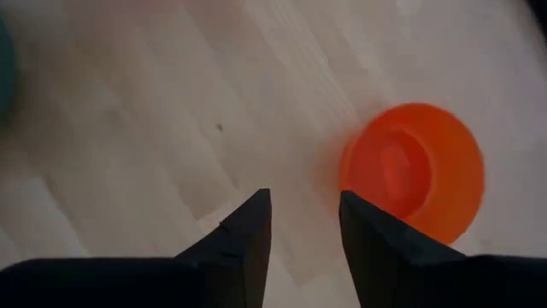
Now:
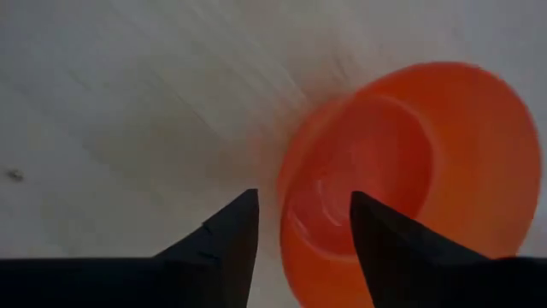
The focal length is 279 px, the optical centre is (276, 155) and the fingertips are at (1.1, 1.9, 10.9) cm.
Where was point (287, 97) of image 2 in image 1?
[349, 114]
